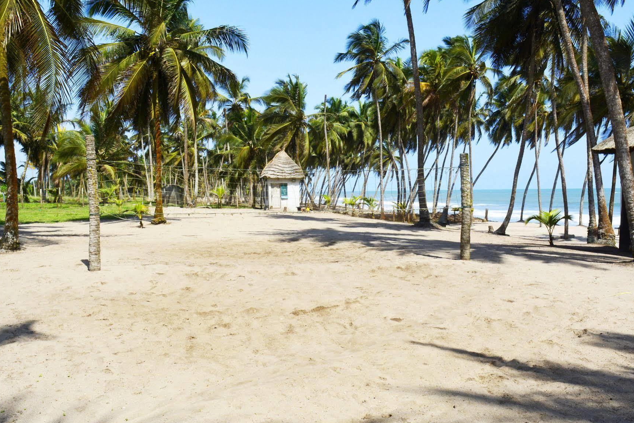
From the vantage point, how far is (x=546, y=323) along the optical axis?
5.89 meters

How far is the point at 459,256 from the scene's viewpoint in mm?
9879

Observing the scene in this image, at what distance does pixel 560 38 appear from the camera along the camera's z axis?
58.6 feet

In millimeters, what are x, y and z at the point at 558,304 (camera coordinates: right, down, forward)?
(3383, 1295, 6538)

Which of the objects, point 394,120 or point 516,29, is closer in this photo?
point 516,29

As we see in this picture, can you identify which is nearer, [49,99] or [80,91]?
[49,99]

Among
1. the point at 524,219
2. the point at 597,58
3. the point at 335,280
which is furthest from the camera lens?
the point at 524,219

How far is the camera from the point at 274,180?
28367 mm

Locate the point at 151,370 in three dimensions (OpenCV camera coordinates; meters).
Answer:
(-1.74, 1.67, 4.86)

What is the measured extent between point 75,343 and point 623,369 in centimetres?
580

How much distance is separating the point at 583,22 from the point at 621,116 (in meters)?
7.60

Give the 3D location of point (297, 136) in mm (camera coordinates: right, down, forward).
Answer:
(-1355, -5236, 32888)

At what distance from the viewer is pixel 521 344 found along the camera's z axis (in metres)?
5.30

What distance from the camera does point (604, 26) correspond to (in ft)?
58.2

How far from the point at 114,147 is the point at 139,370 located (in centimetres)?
3307

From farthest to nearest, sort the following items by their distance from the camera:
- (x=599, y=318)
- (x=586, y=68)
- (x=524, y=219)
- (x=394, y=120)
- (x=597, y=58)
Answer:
(x=524, y=219) > (x=394, y=120) > (x=586, y=68) > (x=597, y=58) > (x=599, y=318)

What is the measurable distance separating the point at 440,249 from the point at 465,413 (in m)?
7.49

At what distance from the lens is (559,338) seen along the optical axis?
212 inches

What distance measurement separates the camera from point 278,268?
8.94 metres

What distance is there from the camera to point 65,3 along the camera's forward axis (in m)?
9.61

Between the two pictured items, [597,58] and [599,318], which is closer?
[599,318]

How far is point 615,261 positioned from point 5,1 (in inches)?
490

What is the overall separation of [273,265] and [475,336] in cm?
453
